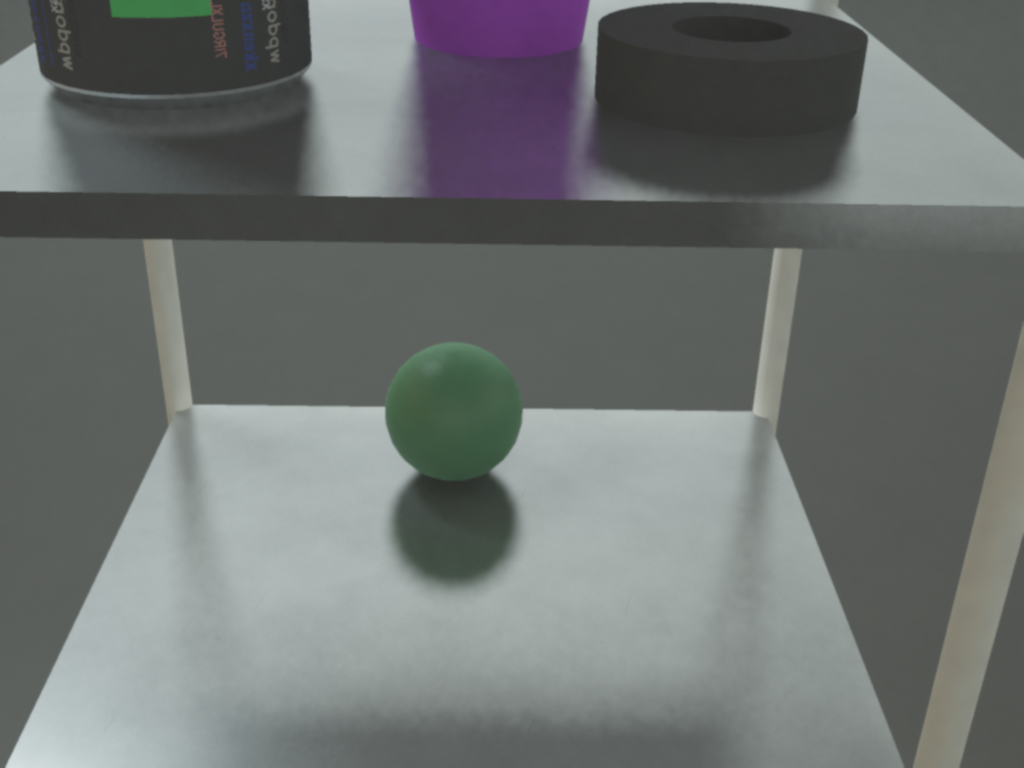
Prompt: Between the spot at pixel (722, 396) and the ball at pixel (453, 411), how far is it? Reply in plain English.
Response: Measured point to point, the ball at pixel (453, 411) and the spot at pixel (722, 396) are 54.5 cm apart.

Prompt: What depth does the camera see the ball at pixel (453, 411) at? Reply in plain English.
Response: The z-distance from the camera to the ball at pixel (453, 411) is 46.3 cm.

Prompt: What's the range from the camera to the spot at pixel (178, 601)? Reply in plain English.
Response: The spot at pixel (178, 601) is at a depth of 42.6 cm.

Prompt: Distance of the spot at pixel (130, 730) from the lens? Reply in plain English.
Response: The z-distance from the camera to the spot at pixel (130, 730) is 37.1 cm.

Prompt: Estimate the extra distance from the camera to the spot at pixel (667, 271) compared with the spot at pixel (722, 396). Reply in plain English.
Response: The difference in camera distance, the spot at pixel (667, 271) minus the spot at pixel (722, 396), is 22.5 cm.

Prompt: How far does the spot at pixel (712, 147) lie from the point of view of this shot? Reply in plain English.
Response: The distance from the camera to the spot at pixel (712, 147) is 29.0 cm.

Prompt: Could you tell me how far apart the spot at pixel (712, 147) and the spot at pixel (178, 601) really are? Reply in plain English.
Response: Measured point to point, the spot at pixel (712, 147) and the spot at pixel (178, 601) are 25.4 cm apart.

